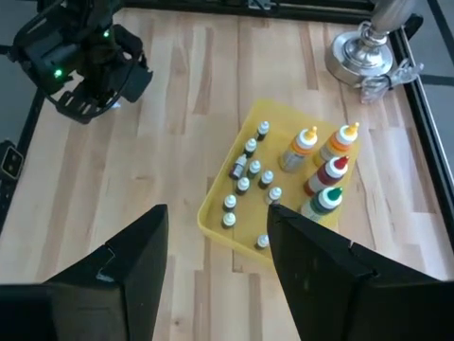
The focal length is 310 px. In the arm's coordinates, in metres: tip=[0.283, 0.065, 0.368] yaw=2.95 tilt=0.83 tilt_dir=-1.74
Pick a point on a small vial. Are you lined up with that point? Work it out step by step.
Small vial: at (244, 181)
Going straight down, the gripper lands at: (205, 297)
Offset right in the picture ≈ 0.062 m
Offset up in the picture ≈ 0.169 m
Picture right, in the arm's axes = (cos(yaw), sin(yaw)) = (cos(2.95), sin(2.95)) = (-0.982, 0.190)
Picture up, in the arm's axes = (-sin(yaw), cos(yaw)) = (-0.190, -0.982)
Move = offset right × picture right + offset up × picture up = 0.062 × (-0.982, 0.190) + 0.169 × (-0.190, -0.982) = (-0.093, -0.154) m
Target = tip + move = (0.283, 0.065) + (-0.093, -0.154) = (0.190, -0.089) m
Length of the move = √((-0.093)² + (-0.154)²) = 0.180 m
Lined up (within 0.02 m)? 0.180 ≥ 0.02, so no
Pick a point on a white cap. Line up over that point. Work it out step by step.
White cap: at (231, 199)
Going straight down, the gripper lands at: (205, 297)
Offset right in the picture ≈ 0.040 m
Offset up in the picture ≈ 0.138 m
Picture right, in the arm's axes = (cos(yaw), sin(yaw)) = (cos(2.95), sin(2.95)) = (-0.982, 0.190)
Picture up, in the arm's axes = (-sin(yaw), cos(yaw)) = (-0.190, -0.982)
Move = offset right × picture right + offset up × picture up = 0.040 × (-0.982, 0.190) + 0.138 × (-0.190, -0.982) = (-0.066, -0.128) m
Target = tip + move = (0.283, 0.065) + (-0.066, -0.128) = (0.217, -0.063) m
Length of the move = √((-0.066)² + (-0.128)²) = 0.144 m
Lined up before moving (within 0.02 m)? 0.144 ≥ 0.02, so no
